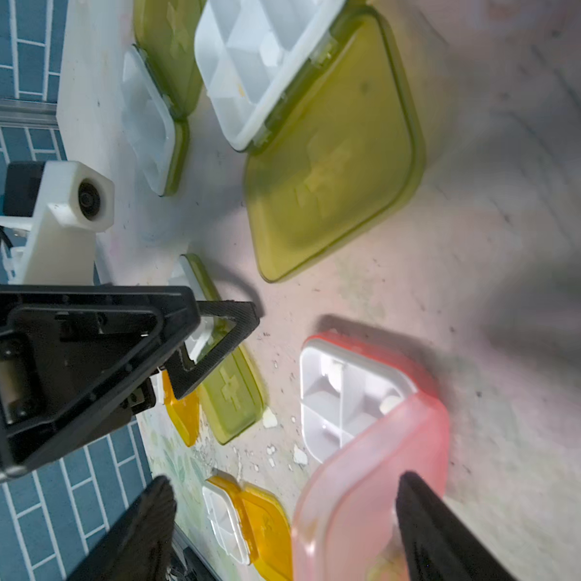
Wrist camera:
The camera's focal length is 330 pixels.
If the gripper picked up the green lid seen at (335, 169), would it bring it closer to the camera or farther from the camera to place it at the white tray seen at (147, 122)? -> farther
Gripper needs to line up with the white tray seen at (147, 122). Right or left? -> left
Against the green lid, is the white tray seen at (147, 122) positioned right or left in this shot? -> left
